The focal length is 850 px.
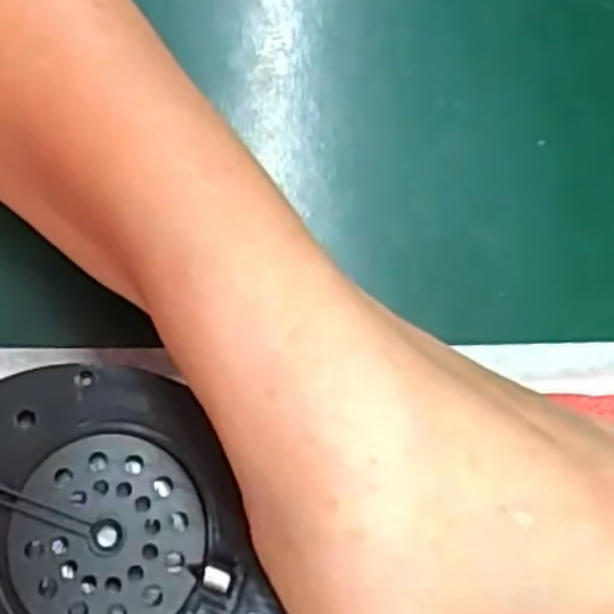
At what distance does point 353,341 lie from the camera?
0.16m

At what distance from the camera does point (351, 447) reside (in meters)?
0.15

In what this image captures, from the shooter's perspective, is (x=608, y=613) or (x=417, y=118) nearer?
(x=608, y=613)

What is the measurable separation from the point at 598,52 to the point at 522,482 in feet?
0.58

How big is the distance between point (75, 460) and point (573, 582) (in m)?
0.10

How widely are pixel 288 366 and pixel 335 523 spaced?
0.088ft

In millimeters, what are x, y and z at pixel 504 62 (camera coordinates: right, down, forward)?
(64, -79, 275)

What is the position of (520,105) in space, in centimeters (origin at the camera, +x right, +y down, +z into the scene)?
(6.7, -6.5, 27.2)

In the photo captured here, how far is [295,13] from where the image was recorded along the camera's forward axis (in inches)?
10.58

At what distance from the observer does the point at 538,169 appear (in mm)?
267

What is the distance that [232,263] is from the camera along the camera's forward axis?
0.16 m

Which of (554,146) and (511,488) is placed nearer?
(511,488)

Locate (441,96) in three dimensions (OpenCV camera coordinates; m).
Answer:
(0.043, -0.067, 0.270)

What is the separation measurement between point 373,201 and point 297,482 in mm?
126

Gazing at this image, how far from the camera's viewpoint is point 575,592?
0.15 m

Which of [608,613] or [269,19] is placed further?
[269,19]

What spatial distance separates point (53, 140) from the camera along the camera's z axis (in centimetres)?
17.2

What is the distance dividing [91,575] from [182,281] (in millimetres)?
67

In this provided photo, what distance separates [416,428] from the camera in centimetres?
15.1

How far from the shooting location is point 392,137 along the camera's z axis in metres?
0.26

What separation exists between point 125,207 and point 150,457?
2.30 inches
